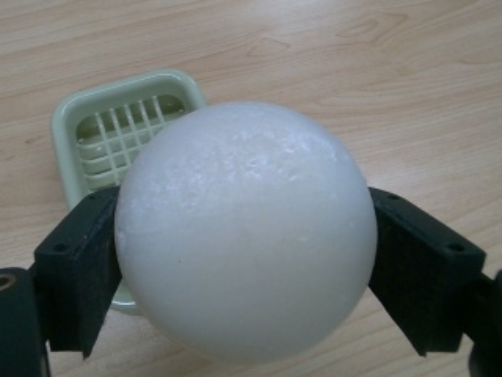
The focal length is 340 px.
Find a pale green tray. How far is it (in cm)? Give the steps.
Location: (105, 134)
Edges: (57, 157), (198, 89)
Size in pixels = sqrt((198 - 57)**2 + (157 - 89)**2) = 157 px
Real size ~ 8.4 cm
Distance = focal length * real size / size in pixels = 340 * 8.4 / 157 = 18.2 cm
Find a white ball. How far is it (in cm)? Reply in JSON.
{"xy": [245, 231], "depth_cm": 7.0}
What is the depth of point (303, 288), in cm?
7.1
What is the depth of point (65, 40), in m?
0.238
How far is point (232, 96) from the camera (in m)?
0.228
